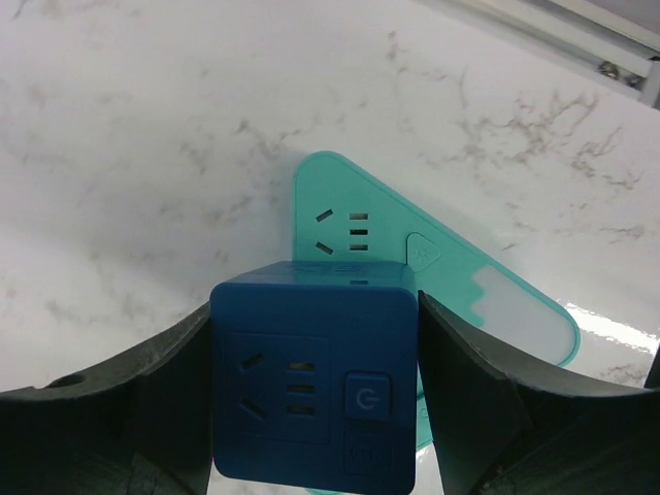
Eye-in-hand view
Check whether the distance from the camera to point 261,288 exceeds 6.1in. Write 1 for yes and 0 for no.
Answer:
0
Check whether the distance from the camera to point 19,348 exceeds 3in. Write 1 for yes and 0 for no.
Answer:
1
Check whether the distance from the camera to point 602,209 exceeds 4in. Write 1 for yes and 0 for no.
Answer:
1
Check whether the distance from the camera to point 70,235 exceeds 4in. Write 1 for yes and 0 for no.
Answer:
1
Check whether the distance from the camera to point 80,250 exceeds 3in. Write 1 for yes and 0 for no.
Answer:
1
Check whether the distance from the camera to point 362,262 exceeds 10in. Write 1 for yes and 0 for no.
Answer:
0
